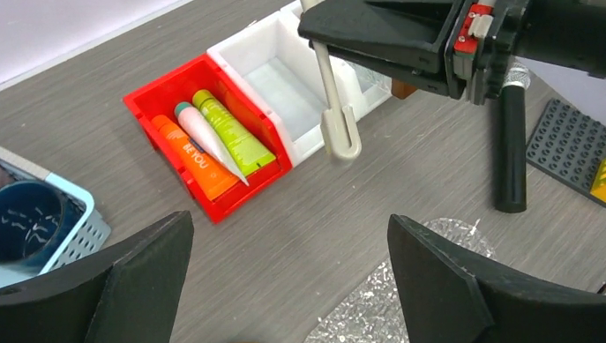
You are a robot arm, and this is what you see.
Is the surface at 482,334 set back farther from the camera than the surface at 206,214? Reply YES or NO. NO.
Give me the range from the camera to the surface at 497,236. A rough figure will do. Roughly 50 centimetres.
how far away is the surface at 422,198 from the surface at 240,235
A rough figure will do. Roughly 24 centimetres.
Say whether the surface at 279,332 is located less than 20 centimetres from the camera that shot this. Reply YES or NO. NO.
How far does the camera sit from the surface at 0,59? A rough figure will do. Roughly 52 centimetres.
